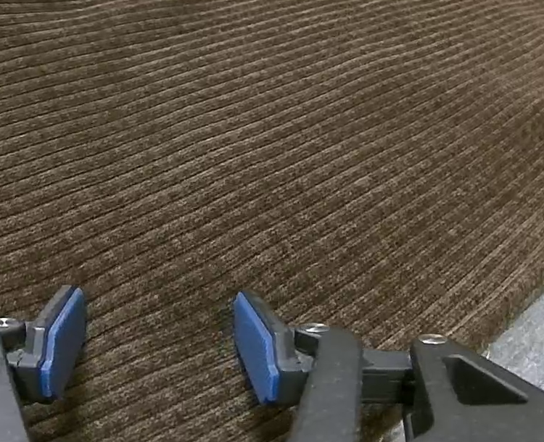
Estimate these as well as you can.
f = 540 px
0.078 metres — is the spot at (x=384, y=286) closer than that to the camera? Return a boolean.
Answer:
False
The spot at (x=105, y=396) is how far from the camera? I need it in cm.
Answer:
~13.5 centimetres
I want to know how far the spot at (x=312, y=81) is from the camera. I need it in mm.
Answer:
~226 millimetres
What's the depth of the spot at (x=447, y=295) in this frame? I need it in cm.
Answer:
~18.1 centimetres
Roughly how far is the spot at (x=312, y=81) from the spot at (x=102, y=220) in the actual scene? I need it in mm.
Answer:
~111 millimetres
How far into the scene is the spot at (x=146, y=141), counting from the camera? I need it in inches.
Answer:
~7.4 inches
